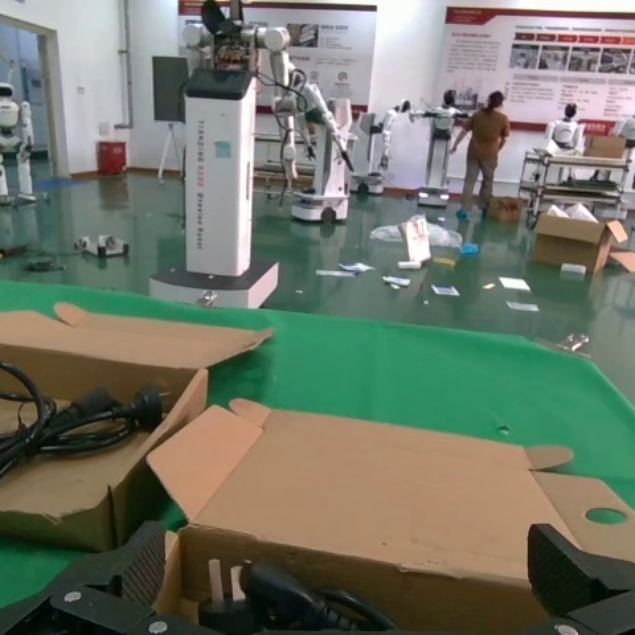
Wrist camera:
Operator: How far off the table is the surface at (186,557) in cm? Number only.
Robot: 3.1
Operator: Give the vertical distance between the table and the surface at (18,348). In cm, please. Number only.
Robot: 4.5
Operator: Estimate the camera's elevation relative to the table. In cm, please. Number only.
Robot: 26.4
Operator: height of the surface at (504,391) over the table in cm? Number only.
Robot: 0.0
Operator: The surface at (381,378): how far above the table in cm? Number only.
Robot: 0.0
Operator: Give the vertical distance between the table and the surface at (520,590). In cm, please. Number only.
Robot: 4.6
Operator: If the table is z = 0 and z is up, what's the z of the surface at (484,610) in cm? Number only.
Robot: 3.2
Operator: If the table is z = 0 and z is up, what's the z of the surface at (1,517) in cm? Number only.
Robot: 3.2
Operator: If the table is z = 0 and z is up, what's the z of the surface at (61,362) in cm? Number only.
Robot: 3.7
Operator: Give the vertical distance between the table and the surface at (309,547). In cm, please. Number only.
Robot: 4.8
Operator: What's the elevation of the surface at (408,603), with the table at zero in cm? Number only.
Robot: 2.9
